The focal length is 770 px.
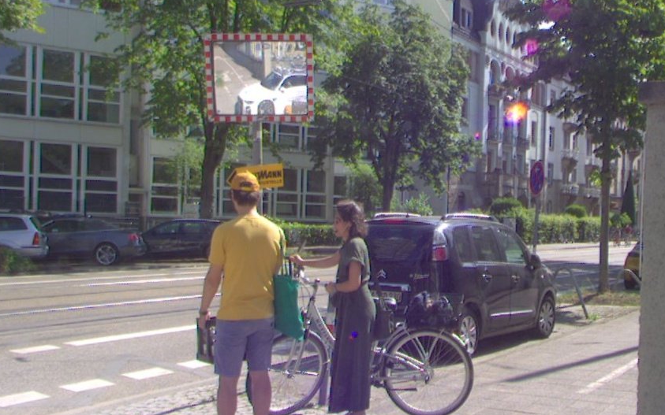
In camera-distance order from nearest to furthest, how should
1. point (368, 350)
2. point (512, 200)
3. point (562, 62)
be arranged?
point (368, 350) < point (562, 62) < point (512, 200)

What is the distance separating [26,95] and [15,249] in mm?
18414

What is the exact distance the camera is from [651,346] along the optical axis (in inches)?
379

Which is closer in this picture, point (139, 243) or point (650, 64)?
point (650, 64)

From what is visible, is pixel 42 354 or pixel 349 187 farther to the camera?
pixel 349 187

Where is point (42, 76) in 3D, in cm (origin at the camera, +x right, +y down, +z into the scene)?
(-1166, -510, 3308)

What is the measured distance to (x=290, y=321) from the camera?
16.5ft

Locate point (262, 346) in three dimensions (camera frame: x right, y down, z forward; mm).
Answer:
(-441, 868, 5066)

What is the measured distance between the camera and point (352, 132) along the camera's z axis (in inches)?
1471

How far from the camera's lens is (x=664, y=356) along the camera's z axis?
344 inches

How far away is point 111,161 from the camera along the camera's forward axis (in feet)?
120

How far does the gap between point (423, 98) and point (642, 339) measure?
26.9m

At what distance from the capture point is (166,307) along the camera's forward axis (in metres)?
13.1

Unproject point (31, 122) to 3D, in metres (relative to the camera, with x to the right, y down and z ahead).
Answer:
(-12.02, -3.29, 32.79)

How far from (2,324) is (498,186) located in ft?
173

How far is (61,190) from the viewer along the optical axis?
33.4m

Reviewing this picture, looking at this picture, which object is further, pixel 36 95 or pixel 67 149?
pixel 67 149

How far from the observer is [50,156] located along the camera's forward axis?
3533 centimetres

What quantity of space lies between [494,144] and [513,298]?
55167 millimetres

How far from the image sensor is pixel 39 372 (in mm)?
7880

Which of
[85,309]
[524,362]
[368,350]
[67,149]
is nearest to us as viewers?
[368,350]

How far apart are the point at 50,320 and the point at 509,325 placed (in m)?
6.46

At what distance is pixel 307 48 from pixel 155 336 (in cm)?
499
